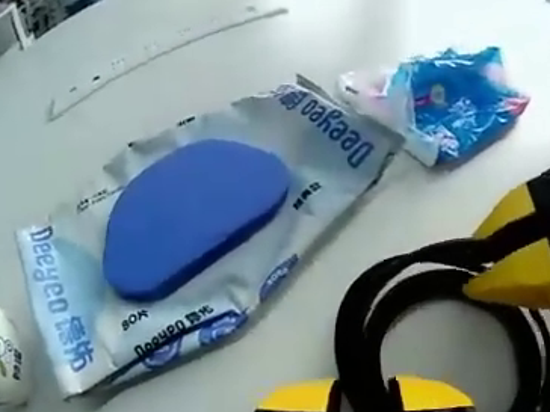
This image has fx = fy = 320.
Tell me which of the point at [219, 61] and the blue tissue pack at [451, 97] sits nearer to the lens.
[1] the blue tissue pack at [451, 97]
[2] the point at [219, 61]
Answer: 1
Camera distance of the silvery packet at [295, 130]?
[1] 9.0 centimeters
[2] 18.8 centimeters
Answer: 2
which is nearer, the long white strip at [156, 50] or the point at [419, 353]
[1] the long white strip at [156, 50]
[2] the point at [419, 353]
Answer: 2
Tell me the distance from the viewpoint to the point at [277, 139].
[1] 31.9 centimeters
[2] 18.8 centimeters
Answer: 2
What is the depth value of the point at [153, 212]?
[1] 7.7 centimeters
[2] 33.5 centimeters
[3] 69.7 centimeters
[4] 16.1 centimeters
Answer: 4
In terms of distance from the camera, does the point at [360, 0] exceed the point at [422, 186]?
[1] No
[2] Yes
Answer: 2
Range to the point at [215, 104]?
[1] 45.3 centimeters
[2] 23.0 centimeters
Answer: 2
